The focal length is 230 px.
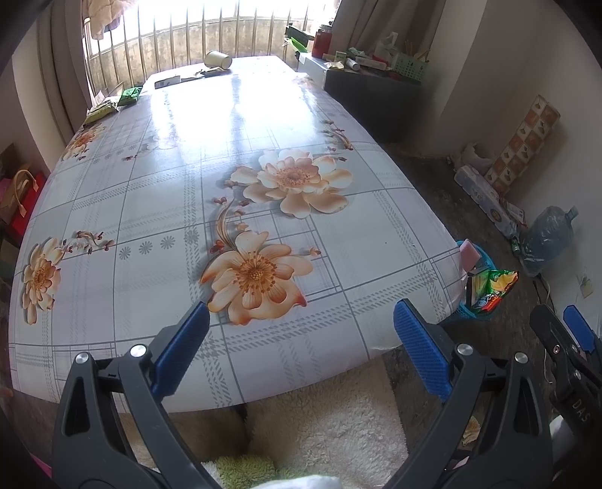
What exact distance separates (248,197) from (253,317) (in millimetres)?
118

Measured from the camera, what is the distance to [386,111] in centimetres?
99.7

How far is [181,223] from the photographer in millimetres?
196

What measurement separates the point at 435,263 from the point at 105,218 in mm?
358

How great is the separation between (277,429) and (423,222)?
259mm

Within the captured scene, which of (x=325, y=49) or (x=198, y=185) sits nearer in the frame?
(x=198, y=185)

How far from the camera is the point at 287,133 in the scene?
29.6cm

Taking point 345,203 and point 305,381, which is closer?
point 305,381

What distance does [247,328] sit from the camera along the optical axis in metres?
0.156

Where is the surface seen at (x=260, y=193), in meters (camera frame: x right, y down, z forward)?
(-0.042, -0.049, 0.228)

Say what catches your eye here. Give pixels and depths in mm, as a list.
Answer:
- flat white packet (167, 81): 445 mm
- tipped paper cup (217, 60): 556 mm
- floral table (241, 211): 213 mm

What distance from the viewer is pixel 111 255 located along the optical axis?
16.5 cm

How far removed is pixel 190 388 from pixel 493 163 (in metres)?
1.713

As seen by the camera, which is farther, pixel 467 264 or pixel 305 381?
pixel 467 264

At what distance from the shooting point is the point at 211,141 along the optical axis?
270 mm

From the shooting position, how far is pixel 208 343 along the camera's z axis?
0.475 feet

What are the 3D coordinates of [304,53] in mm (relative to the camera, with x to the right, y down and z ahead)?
(13, -972, 906)

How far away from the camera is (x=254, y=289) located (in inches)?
6.84
